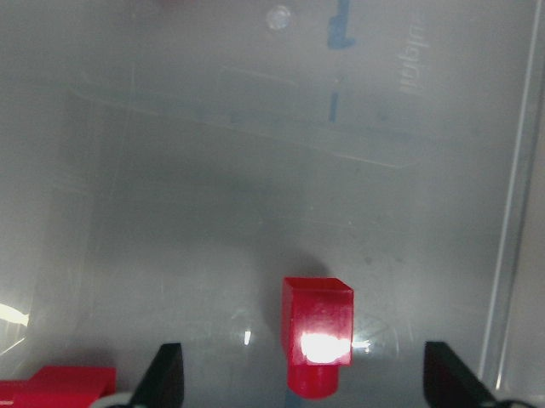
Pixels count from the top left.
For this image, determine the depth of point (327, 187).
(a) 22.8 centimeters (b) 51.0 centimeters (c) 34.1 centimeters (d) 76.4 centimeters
a
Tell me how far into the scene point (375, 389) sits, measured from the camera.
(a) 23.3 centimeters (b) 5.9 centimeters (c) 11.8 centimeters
a
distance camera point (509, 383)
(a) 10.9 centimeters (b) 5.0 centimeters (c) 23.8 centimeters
c
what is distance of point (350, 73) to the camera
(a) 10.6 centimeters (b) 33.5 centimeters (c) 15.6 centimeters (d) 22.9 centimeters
d
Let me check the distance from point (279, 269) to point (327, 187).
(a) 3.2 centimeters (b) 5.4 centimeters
b
